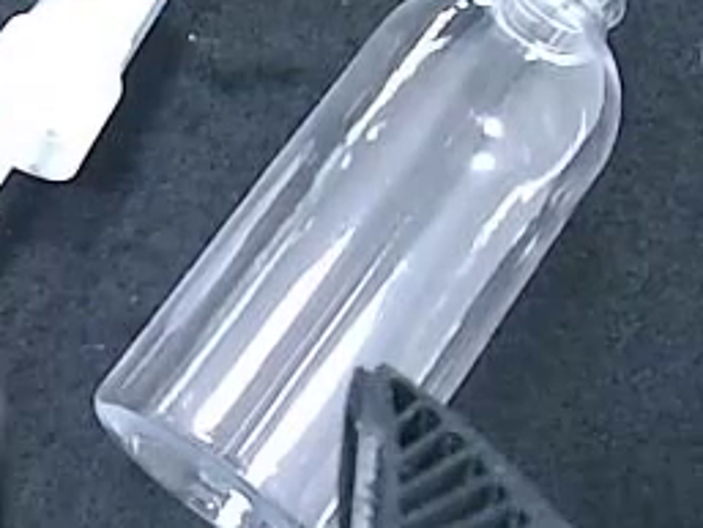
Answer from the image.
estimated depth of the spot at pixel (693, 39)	235 millimeters
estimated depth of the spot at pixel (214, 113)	212 millimeters
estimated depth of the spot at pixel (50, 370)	192 millimeters
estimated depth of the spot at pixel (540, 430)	208 millimeters
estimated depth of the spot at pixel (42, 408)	190 millimeters
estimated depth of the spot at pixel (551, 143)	198 millimeters
